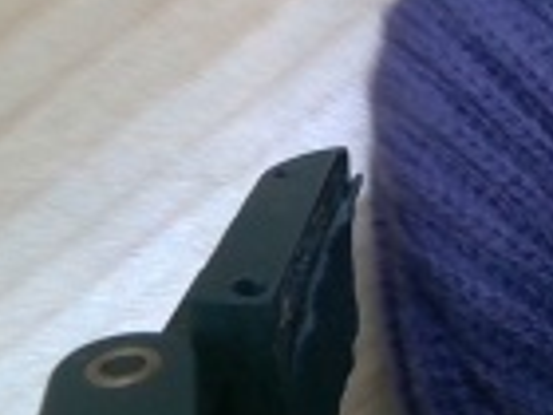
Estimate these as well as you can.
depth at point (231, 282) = 7.3 cm
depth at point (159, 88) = 13.3 cm
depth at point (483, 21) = 9.5 cm
